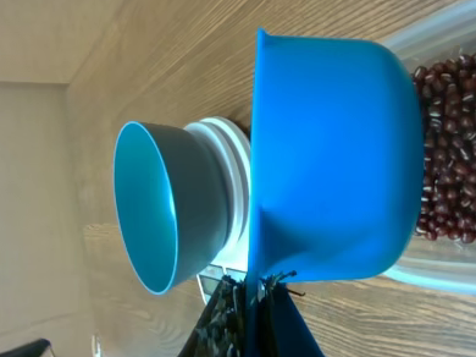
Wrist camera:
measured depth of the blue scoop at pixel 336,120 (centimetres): 9.6
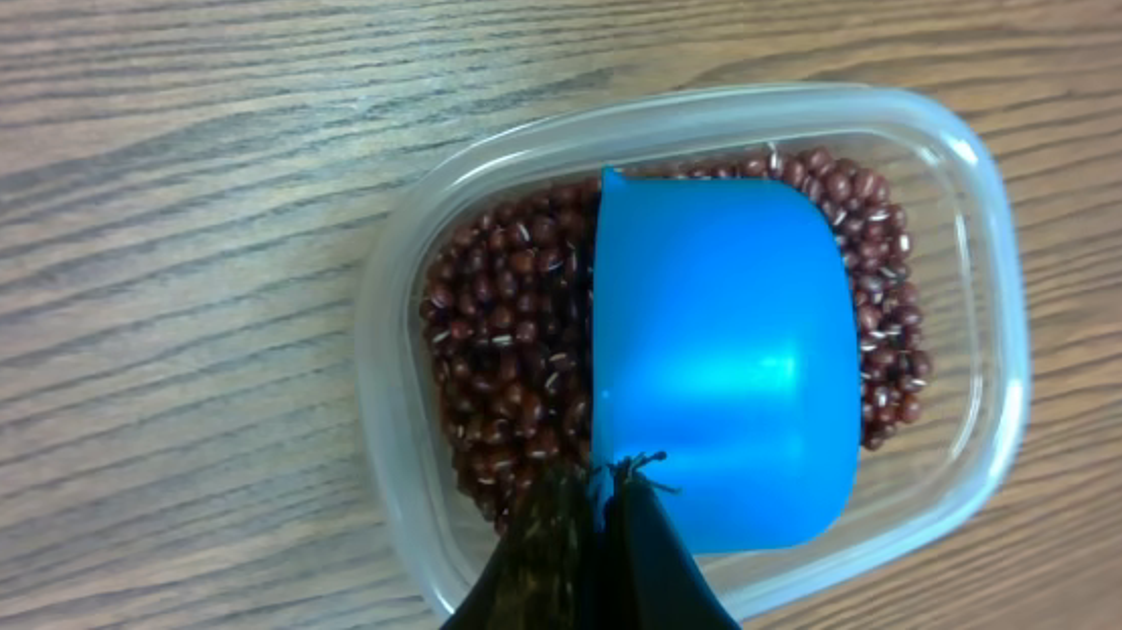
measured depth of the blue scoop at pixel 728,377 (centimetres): 10.9
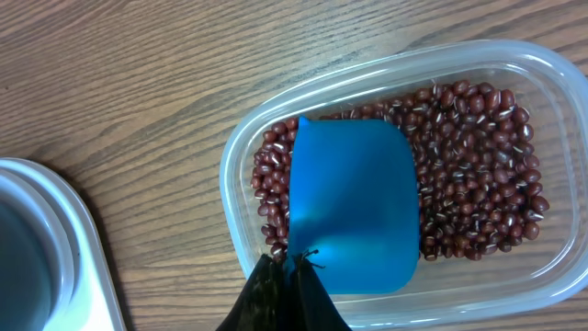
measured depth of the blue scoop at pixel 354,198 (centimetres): 10.8
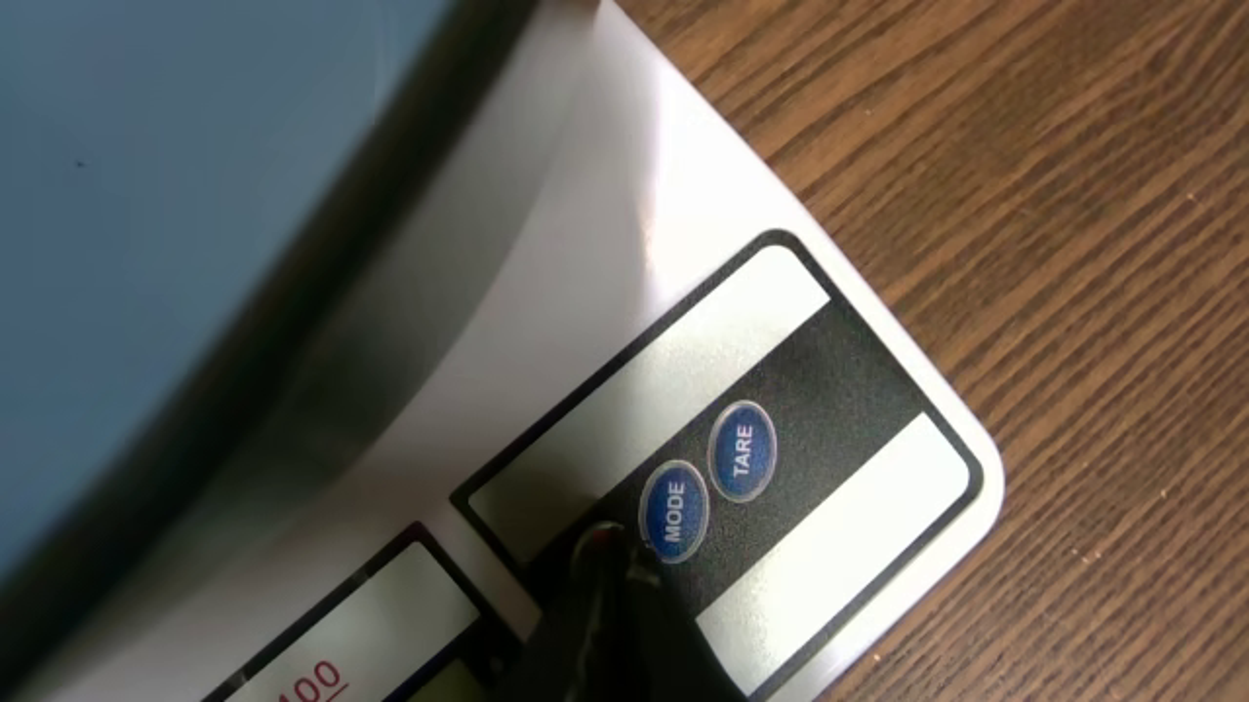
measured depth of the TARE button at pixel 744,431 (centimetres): 10.0
